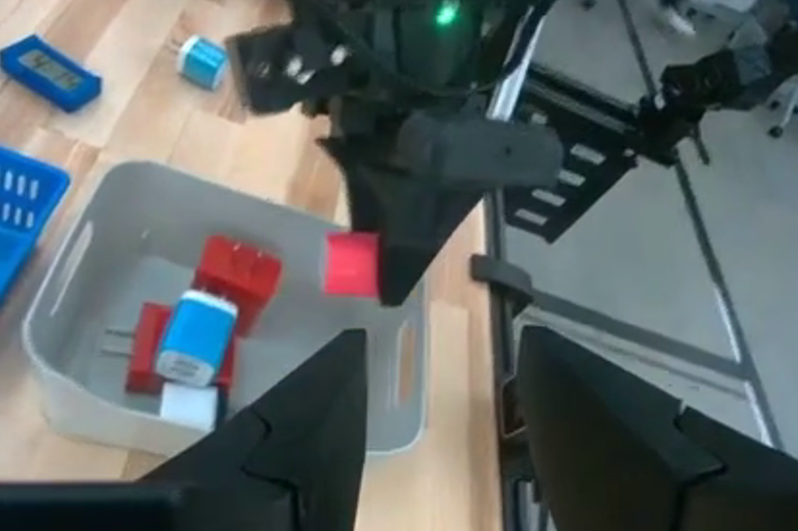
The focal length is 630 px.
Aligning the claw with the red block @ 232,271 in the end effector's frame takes 10.5 cm to the left and 8.2 cm down.
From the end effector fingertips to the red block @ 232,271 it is 27.3 cm.
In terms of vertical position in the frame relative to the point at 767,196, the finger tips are further down.
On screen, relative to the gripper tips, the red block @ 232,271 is higher.
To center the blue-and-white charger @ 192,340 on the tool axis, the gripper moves 11.5 cm to the left and 10.0 cm down.
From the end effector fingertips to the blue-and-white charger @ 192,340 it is 24.3 cm.
